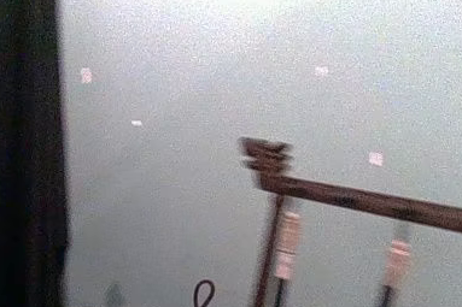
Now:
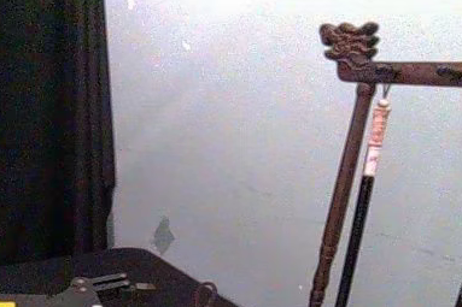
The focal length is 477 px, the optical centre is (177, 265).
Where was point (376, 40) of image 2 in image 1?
[285, 157]
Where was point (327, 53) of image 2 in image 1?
[249, 163]
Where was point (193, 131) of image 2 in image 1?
[142, 203]
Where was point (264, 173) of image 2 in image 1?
[206, 248]
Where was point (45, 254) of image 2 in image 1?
out of view
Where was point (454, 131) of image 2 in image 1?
[367, 226]
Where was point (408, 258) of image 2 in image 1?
out of view
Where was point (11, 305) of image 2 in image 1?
out of view
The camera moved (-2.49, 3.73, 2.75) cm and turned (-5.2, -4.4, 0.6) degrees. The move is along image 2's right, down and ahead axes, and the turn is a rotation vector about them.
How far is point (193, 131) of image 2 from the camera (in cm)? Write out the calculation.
In image 1: (142, 203)
Lens distortion: small
Corrected for the turn = (142, 203) rotated by (5.2, 4.4, -0.6) degrees = (178, 159)
Disparity in y = 159 - 131 = 28 px
Pixels from centre = 159 - 265 = -106 px
Depth = (focal length · move down - pixels from centre · move ahead) / disparity = (477 · 3.73 - (-106) · 2.75) / 28 = (1779.21 - (-291.5)) / 28 = 2070.71 / 28 = 74.0 cm
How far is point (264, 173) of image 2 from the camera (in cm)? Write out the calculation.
In image 1: (206, 248)
Lens distortion: small
Corrected for the turn = (206, 248) rotated by (5.2, 4.4, -0.6) degrees = (243, 204)
Disparity in y = 204 - 173 = 31 px
Pixels from centre = 204 - 265 = -61 px
Depth = (focal length · move down - pixels from centre · move ahead) / disparity = (477 · 3.73 - (-61) · 2.75) / 31 = (1779.21 - (-167.75)) / 31 = 1946.96 / 31 = 62.8 cm
